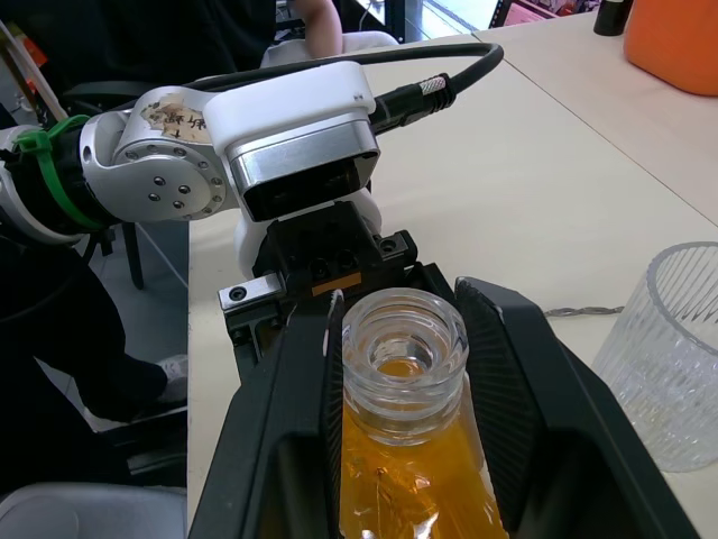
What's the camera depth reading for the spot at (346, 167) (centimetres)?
about 12.0 centimeters

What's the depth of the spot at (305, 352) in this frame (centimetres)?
about 7.0 centimeters

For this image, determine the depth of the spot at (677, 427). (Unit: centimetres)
about 19.3 centimeters

